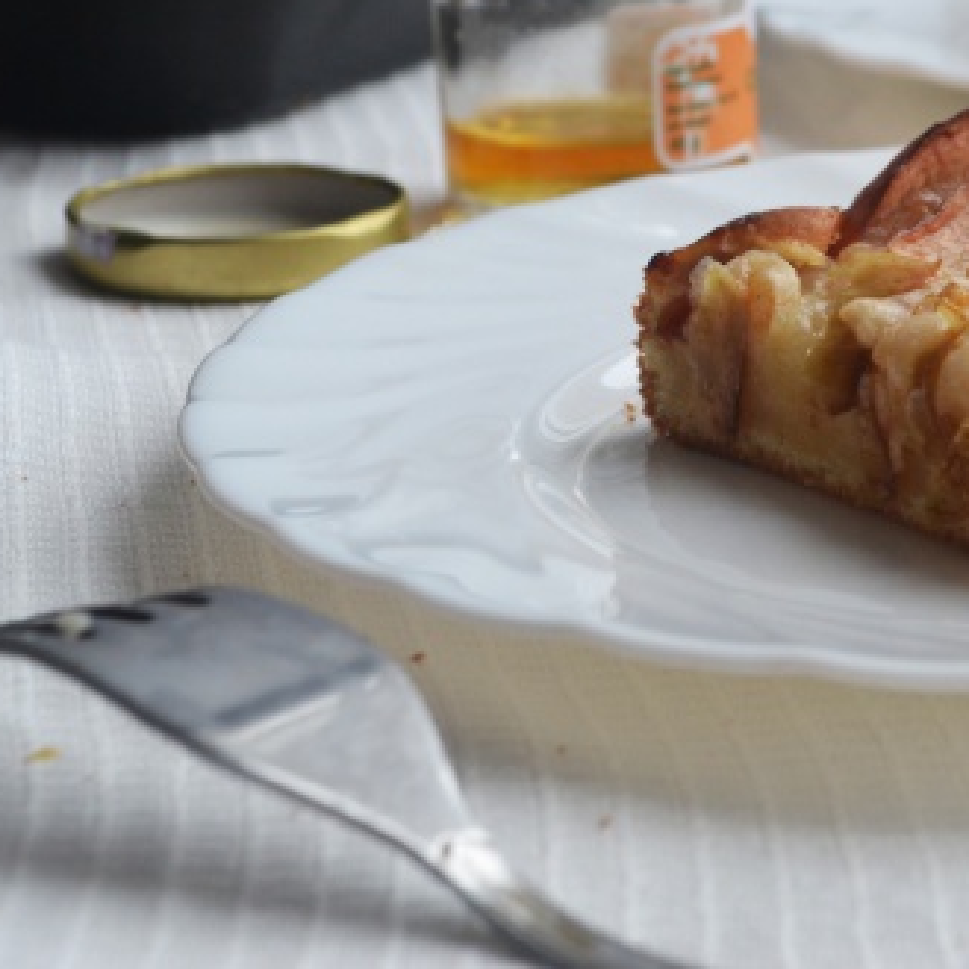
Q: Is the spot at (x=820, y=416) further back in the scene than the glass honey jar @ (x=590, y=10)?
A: No.
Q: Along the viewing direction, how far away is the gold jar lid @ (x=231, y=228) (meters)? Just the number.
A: 0.585
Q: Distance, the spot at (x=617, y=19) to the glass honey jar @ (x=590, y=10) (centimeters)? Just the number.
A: 0.4
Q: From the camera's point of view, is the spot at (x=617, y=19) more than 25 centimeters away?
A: Yes.
